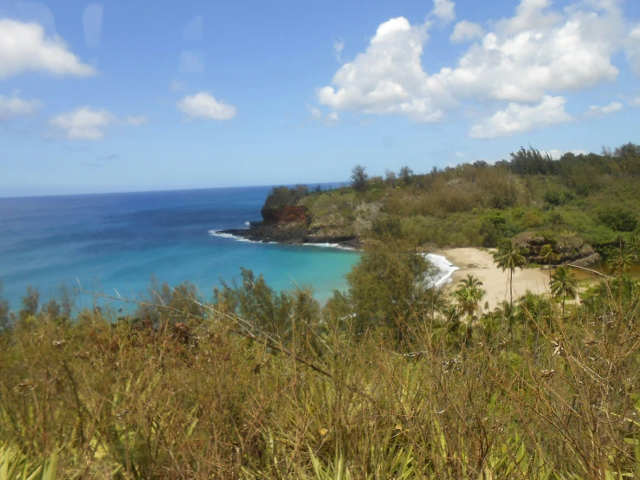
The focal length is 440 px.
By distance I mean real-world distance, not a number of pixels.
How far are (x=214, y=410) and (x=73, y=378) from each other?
1052 millimetres

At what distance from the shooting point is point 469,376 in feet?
9.16

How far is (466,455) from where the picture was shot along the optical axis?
96.7 inches

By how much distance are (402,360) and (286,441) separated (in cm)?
131

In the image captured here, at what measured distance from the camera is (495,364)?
9.45ft

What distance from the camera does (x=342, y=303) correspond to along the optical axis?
18.4 m

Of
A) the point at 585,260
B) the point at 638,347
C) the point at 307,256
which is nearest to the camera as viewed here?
the point at 638,347

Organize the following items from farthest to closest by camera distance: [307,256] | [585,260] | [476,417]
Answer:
[307,256] > [585,260] > [476,417]

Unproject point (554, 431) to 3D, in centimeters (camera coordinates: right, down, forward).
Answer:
(146, 119, 276)

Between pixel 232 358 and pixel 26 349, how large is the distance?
1.66 meters

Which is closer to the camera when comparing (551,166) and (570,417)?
(570,417)

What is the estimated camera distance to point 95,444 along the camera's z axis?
3.00m

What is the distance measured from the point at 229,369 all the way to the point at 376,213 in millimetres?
53024

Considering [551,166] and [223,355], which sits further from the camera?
[551,166]

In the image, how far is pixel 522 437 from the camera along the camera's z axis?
306cm

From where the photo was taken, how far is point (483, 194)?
56.6 meters

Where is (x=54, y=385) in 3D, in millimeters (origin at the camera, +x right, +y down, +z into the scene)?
(-1812, 998, 3029)

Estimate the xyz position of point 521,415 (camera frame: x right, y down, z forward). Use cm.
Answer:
(106, 92, 233)

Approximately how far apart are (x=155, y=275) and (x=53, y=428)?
1367 inches

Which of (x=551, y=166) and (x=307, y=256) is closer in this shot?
(x=307, y=256)

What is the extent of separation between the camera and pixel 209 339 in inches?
145

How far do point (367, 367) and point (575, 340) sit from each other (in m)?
1.76

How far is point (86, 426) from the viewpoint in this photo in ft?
10.3
